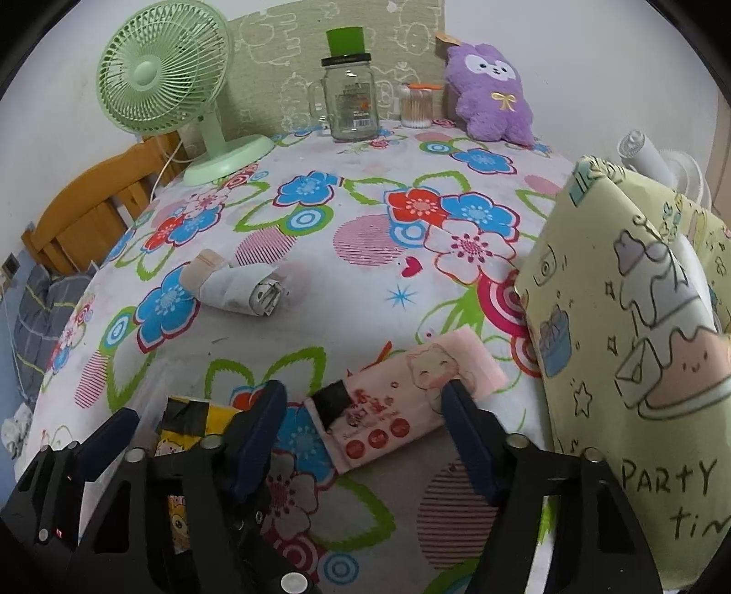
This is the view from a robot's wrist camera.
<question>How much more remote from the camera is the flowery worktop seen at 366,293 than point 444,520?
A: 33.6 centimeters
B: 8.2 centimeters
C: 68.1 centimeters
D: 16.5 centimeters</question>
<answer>B</answer>
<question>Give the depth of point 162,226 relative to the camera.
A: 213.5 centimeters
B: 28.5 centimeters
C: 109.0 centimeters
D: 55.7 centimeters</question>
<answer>B</answer>
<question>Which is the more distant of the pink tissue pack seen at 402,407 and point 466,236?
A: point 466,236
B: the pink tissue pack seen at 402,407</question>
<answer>A</answer>
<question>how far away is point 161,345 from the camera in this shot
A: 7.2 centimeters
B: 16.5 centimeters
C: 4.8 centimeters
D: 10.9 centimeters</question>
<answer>B</answer>
